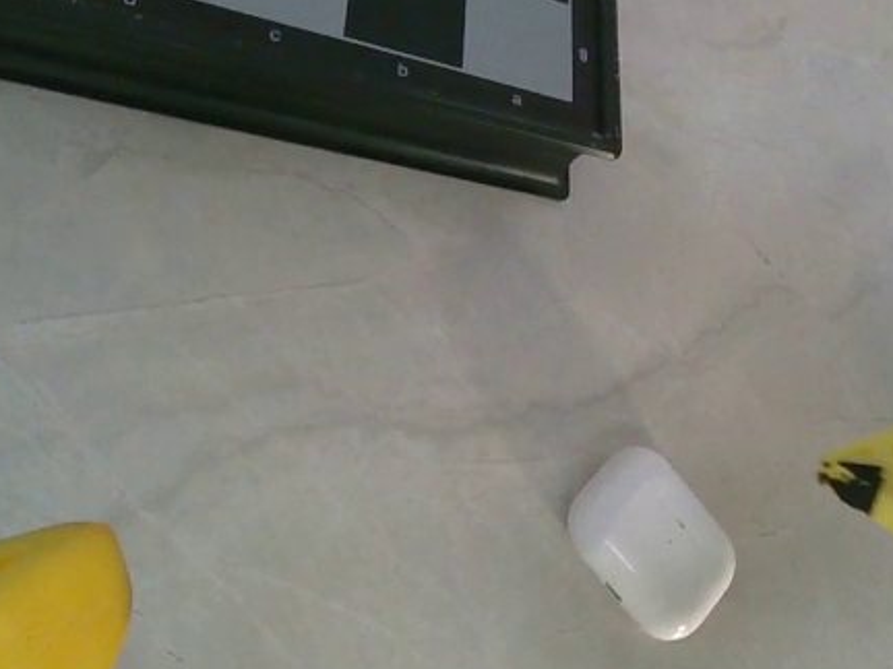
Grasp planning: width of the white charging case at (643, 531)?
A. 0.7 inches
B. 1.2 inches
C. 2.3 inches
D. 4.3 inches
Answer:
C.
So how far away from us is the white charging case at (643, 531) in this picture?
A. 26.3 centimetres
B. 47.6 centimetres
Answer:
A.
